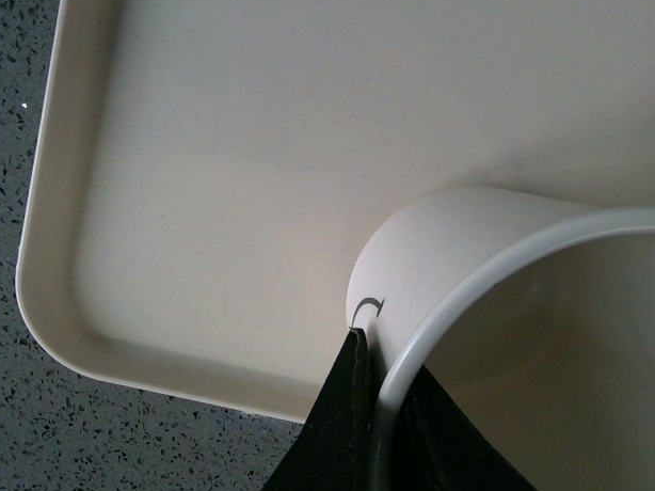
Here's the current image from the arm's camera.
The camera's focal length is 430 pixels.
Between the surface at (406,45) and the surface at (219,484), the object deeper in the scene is the surface at (219,484).
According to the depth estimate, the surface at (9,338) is 157 mm from the camera.
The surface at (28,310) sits 145 mm from the camera.
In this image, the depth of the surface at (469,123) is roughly 156 mm.
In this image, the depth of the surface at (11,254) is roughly 153 mm.
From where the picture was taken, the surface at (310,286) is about 161 mm away.
